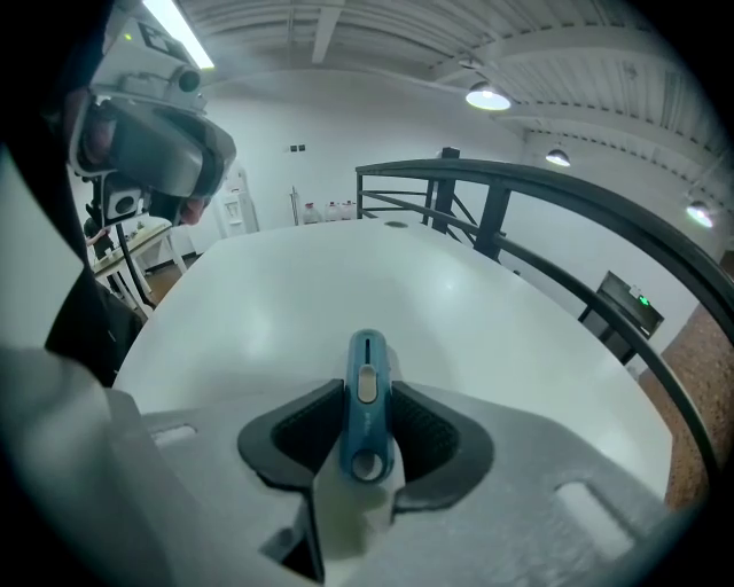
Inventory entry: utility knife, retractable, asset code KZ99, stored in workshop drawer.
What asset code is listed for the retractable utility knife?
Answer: The asset code listed is KZ99.
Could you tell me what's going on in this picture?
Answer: A gripper is holding a small teal utility knife over a big white table in a white-walled, industrial-looking room. A dark railing runs along the right side, and another gripper-like device with a camera is held up at the upper left. Some bottles and another table can be seen in the background.
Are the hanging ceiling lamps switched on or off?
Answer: The hanging lamps are switched on.
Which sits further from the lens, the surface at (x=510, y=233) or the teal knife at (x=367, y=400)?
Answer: The surface at (x=510, y=233).
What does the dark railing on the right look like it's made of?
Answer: It looks like it's made of dark painted metal.
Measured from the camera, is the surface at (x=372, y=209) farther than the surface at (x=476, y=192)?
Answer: No.
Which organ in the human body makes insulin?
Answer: The pancreas
